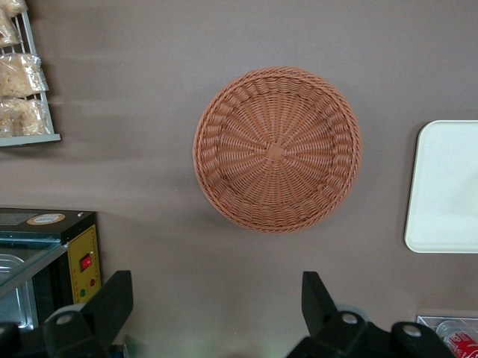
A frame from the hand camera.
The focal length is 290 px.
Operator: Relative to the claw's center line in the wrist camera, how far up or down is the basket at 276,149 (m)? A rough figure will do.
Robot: 0.05 up
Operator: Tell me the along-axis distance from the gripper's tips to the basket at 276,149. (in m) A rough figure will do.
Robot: 0.40
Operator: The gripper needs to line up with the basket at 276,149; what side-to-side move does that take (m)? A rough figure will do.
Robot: 0.08 right
